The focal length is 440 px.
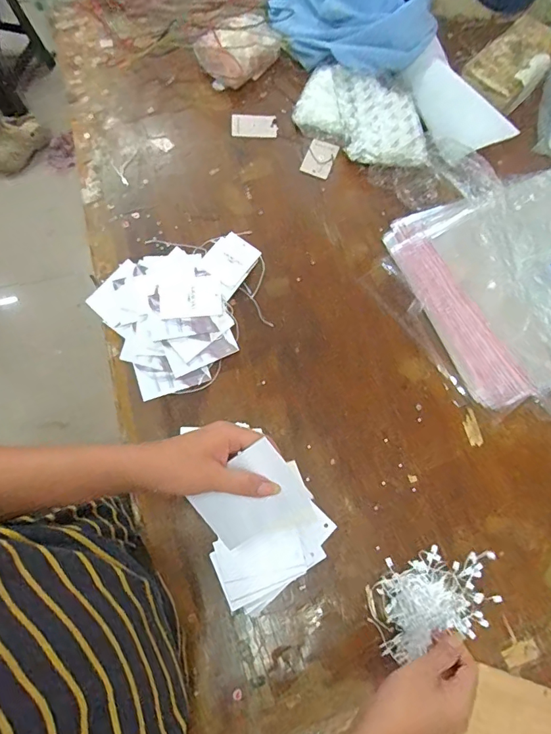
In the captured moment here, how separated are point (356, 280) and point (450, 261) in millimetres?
161

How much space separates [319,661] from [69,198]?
5.219 ft

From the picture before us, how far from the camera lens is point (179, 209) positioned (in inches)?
28.62

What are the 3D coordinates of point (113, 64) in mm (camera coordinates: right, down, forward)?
(-293, -548, 792)

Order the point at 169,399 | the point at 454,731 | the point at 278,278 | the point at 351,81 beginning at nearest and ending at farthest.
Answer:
1. the point at 454,731
2. the point at 169,399
3. the point at 278,278
4. the point at 351,81

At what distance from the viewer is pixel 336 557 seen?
0.565 metres

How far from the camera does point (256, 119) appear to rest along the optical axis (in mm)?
783

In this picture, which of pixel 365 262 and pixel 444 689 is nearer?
pixel 444 689

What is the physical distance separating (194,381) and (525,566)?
0.508 meters

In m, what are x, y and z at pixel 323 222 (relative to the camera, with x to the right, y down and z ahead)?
(0.081, -0.242, 0.734)

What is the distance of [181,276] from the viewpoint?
25.79 inches

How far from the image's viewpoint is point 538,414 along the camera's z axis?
629mm

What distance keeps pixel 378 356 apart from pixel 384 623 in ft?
1.161

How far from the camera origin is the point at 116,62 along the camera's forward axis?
792mm

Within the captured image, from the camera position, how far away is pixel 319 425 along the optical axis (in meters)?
0.629

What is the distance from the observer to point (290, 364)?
0.655 metres

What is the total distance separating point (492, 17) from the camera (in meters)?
0.893

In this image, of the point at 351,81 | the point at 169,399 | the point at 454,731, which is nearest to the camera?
the point at 454,731

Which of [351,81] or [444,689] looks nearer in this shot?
[444,689]

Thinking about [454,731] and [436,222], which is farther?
[436,222]

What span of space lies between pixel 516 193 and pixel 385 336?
33.5 cm

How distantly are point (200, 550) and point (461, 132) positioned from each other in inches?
29.97

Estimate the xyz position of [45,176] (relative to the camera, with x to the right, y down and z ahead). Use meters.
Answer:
(-0.823, -0.682, 1.566)
